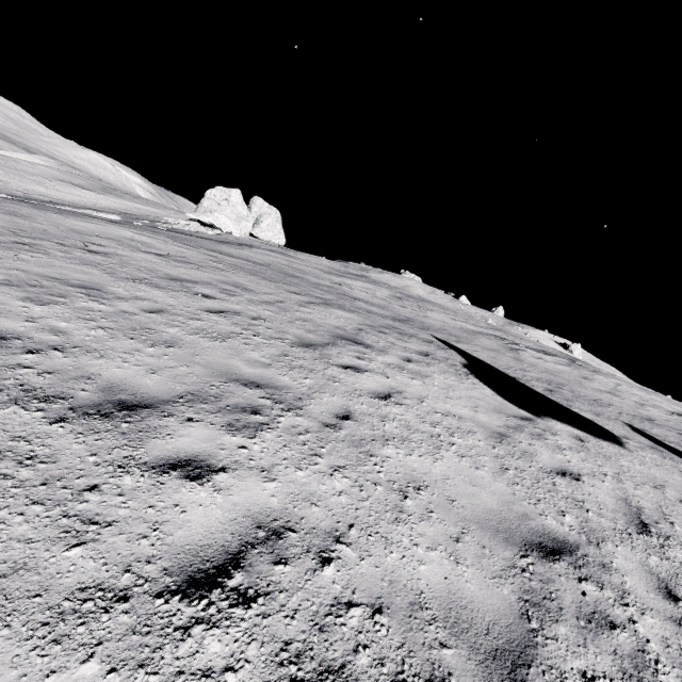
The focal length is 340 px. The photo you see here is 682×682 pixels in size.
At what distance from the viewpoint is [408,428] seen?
5.33 meters

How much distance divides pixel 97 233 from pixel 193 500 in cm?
1060

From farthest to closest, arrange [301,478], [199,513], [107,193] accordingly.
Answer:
[107,193] > [301,478] > [199,513]

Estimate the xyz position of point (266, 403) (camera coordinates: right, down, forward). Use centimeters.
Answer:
(-102, 86, 468)

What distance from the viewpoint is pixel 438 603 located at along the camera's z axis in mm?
2752

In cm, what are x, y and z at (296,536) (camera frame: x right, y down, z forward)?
(-38, 167, 290)

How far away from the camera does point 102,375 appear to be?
4.09 meters

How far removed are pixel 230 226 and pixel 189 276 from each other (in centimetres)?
3408

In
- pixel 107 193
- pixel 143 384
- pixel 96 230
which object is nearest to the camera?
pixel 143 384

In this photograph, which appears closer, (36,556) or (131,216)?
(36,556)

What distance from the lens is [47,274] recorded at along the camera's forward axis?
638 centimetres

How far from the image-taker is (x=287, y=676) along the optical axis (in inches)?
79.2

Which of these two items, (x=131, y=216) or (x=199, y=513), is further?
(x=131, y=216)

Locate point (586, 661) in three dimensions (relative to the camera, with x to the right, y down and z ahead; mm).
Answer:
(1946, 2537, 2701)

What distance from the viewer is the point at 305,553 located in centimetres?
278

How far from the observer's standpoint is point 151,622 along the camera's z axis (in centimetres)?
204

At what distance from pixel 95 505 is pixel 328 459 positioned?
7.29ft

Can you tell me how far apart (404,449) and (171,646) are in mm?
3340

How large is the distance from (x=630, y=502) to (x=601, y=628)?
3.38 m

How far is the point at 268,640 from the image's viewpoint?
2.14 meters

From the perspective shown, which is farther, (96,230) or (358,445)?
(96,230)

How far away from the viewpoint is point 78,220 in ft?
38.9

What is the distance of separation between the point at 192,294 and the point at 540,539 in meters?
7.88
